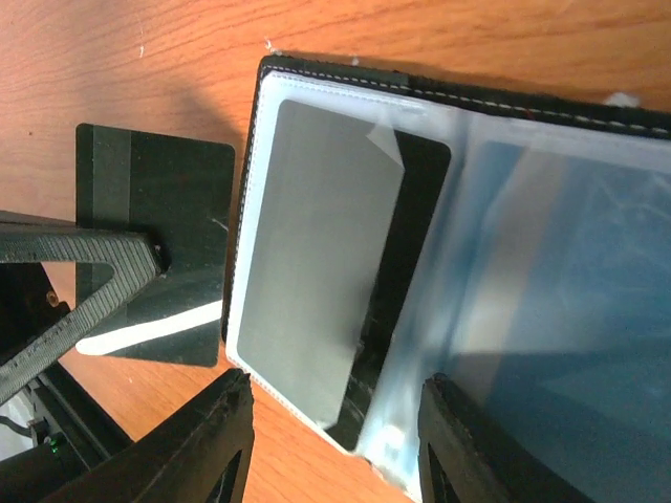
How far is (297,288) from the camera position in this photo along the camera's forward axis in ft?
0.393

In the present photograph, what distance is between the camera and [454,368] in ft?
0.304

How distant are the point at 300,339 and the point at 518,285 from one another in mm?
65

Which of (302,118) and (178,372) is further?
(178,372)

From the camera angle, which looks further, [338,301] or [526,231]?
[338,301]

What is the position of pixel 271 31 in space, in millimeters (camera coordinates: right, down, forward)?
(-20, -69, 129)

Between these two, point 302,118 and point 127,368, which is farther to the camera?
point 127,368

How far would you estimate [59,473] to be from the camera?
11.61 inches

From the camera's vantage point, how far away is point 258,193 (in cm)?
12.5

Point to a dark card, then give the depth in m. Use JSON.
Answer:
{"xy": [157, 210], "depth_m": 0.142}

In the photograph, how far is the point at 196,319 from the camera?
0.502 feet

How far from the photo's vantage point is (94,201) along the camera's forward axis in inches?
5.57

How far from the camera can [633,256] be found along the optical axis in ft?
0.225

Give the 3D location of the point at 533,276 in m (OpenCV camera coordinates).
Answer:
(0.038, 0.005, 0.079)

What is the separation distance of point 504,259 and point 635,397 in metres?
0.033

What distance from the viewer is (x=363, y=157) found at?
9.9 cm

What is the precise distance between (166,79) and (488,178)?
148 mm

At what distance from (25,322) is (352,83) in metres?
0.147

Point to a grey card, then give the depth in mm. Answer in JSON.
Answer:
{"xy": [315, 252], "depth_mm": 113}
